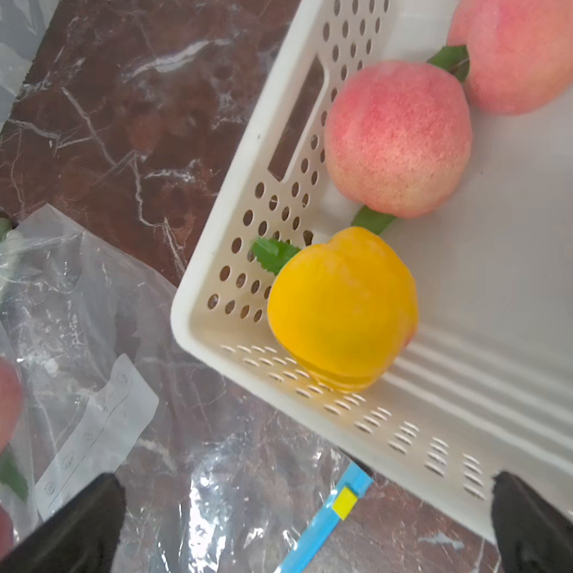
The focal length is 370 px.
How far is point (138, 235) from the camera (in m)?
0.317
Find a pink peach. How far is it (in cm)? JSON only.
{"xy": [397, 140], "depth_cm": 17.1}
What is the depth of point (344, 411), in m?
0.161
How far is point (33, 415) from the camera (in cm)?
31.7
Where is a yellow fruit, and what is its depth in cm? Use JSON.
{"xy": [343, 310], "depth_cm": 16.5}
